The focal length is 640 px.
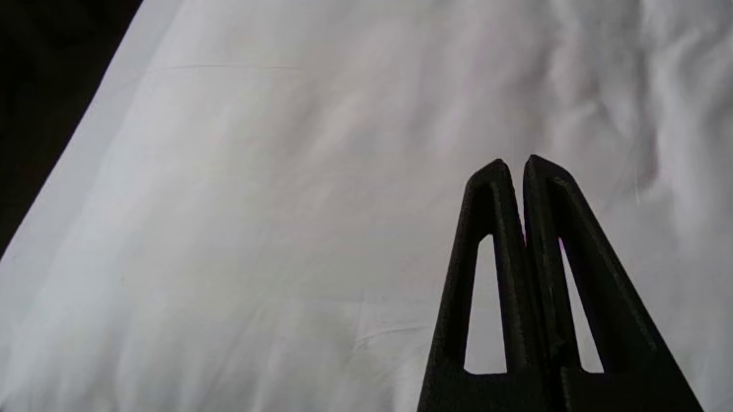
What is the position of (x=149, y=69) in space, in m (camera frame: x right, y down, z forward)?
(-0.129, -0.083, 0.414)

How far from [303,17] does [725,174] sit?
274mm

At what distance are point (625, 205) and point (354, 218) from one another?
14.1 centimetres

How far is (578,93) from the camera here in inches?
14.34

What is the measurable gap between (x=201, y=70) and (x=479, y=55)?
0.169 meters

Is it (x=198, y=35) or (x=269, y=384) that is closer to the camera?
(x=269, y=384)

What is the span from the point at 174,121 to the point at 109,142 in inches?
1.45

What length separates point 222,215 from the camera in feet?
1.144

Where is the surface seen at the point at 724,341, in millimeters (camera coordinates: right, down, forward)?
(164, 62, 273)

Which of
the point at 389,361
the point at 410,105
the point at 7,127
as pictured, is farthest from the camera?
the point at 7,127

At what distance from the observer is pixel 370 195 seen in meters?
0.343

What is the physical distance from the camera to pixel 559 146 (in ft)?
1.131

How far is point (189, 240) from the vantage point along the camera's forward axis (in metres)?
0.343

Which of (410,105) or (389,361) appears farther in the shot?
(410,105)

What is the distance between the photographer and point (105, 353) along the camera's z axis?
319mm

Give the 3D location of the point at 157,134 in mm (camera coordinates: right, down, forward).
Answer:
(-116, -40, 383)

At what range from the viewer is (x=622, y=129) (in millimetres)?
346

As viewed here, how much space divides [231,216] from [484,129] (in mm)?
144

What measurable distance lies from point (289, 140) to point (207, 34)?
107 millimetres

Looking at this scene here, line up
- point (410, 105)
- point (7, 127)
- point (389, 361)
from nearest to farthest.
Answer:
1. point (389, 361)
2. point (410, 105)
3. point (7, 127)

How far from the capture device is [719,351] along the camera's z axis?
0.889 ft

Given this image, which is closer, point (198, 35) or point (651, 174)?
point (651, 174)

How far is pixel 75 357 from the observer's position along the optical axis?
32.0 cm
